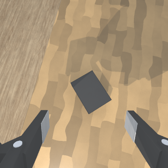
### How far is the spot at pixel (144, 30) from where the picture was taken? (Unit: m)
Around 0.220 m.

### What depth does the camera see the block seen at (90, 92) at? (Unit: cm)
It's roughly 16.7 cm from the lens.

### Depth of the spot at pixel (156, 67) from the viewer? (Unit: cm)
Roughly 20.1 cm from the viewpoint.

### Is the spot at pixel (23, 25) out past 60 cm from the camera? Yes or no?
Yes

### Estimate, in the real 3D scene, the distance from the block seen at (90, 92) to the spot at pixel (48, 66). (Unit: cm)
9.1 cm or so.

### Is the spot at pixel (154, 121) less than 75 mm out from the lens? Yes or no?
No

